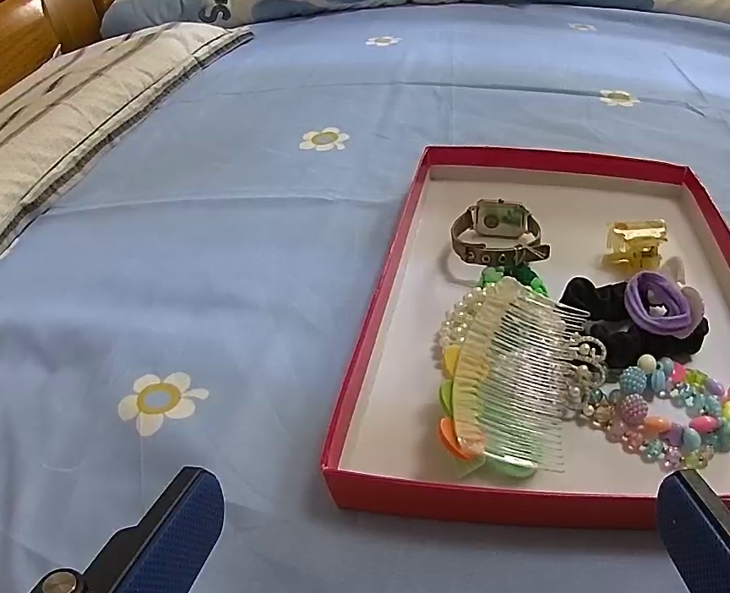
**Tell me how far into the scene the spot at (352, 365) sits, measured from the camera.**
22.4 centimetres

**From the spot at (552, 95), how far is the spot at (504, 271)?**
31.7 centimetres

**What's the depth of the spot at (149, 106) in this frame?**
61.2 centimetres

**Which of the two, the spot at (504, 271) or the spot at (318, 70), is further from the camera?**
the spot at (318, 70)

